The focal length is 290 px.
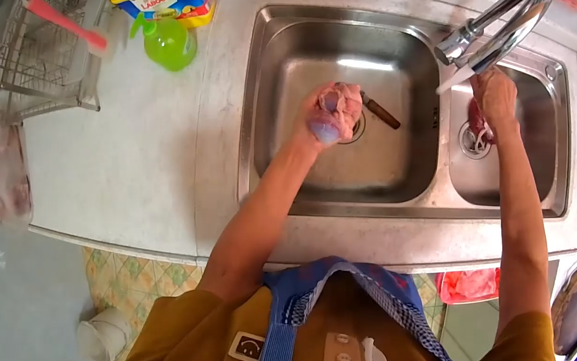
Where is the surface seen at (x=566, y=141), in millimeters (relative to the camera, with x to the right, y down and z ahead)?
(665, -105, 457)

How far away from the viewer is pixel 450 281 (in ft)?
2.089

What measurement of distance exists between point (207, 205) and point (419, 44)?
0.533 metres

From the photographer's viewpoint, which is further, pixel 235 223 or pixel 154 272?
pixel 154 272

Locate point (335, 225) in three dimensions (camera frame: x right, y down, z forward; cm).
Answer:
(8.2, 7.9, 50.0)

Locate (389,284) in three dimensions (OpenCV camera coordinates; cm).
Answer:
(12.0, 12.9, 32.3)

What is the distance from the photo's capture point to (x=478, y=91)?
1.181ft

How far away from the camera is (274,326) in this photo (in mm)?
225

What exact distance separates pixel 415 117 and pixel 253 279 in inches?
20.93

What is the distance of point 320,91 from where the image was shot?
1.371 ft

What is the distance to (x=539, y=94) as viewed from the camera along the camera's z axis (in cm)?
58.9

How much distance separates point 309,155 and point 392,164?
346mm

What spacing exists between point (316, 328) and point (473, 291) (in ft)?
1.987

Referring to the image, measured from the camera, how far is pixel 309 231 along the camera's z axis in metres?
0.503

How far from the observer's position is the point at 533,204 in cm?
27.2

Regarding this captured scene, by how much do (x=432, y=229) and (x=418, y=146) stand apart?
0.239m

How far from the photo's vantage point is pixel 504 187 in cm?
30.6

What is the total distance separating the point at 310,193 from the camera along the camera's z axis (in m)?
0.751

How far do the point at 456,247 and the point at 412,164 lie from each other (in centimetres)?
24.5
